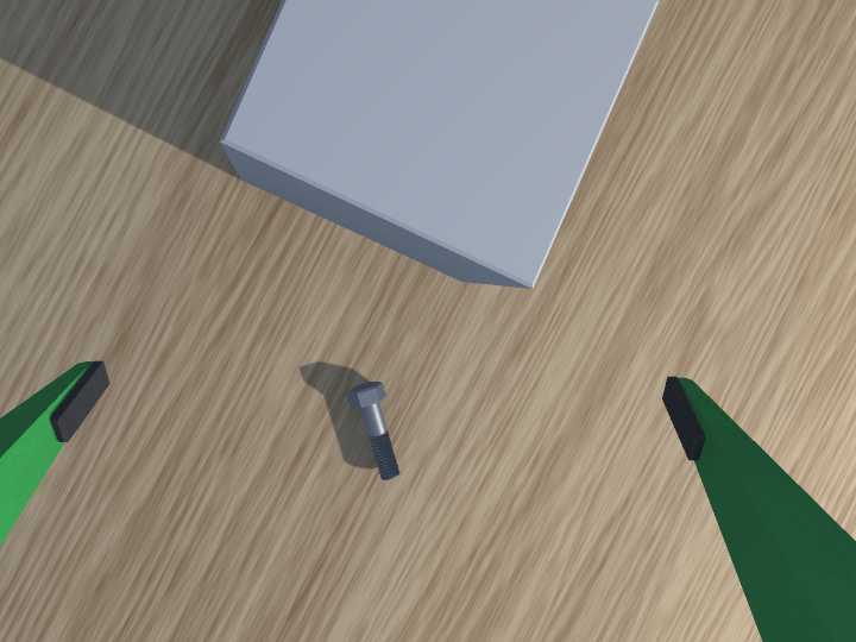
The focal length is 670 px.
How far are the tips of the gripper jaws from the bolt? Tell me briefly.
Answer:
Around 0.068 m to the bolt.
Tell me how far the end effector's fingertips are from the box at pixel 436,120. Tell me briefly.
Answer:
About 0.052 m.
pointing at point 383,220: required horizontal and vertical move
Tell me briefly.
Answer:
Move the gripper 0.001 m left and 0.021 m up.
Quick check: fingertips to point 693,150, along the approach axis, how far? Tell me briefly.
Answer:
It's 0.109 m.
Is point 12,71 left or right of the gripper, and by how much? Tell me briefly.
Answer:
Estimate: 0.100 m left.
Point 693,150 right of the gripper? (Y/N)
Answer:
Y
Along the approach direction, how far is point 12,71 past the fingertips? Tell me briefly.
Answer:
Approx. 0.075 m.
